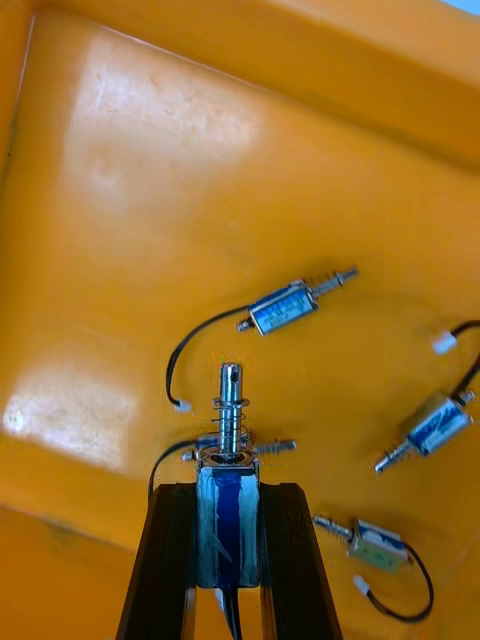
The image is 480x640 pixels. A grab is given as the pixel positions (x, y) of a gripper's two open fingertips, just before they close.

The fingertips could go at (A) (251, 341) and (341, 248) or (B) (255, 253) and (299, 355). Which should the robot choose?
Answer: B

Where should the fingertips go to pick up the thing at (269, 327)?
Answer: [[287, 259], [319, 326]]

